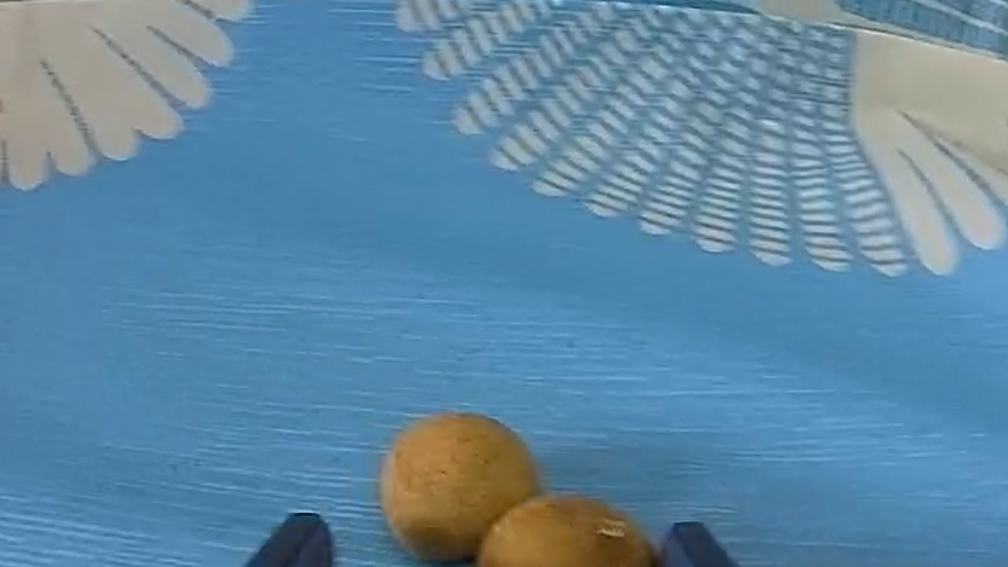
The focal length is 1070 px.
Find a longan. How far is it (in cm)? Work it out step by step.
Position in the image: (458, 472)
Edge pixels: (394, 534), (507, 427)
Size in the image = sqrt((507 - 394)^2 + (534 - 427)^2) = 156 px
Actual size ≈ 2.6 cm
Depth = focal length * actual size / size in the image = 1070 * 2.6 / 156 = 17.8 cm
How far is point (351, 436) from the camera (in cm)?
20.3
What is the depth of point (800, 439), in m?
0.20
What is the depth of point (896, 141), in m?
0.28
